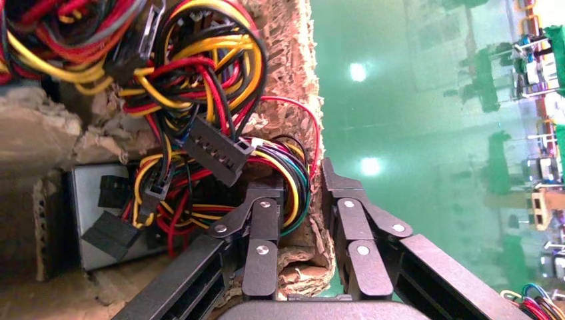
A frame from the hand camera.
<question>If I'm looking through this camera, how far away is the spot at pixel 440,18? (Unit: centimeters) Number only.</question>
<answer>273.7</answer>
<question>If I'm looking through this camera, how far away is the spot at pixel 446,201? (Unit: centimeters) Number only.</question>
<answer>233.8</answer>
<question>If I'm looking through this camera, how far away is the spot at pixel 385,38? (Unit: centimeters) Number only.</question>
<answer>200.5</answer>
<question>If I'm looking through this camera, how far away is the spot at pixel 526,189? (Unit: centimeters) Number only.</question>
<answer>425.3</answer>
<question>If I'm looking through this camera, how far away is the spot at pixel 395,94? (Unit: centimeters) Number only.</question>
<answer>200.3</answer>
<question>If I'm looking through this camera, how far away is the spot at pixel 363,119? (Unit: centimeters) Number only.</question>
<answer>173.7</answer>
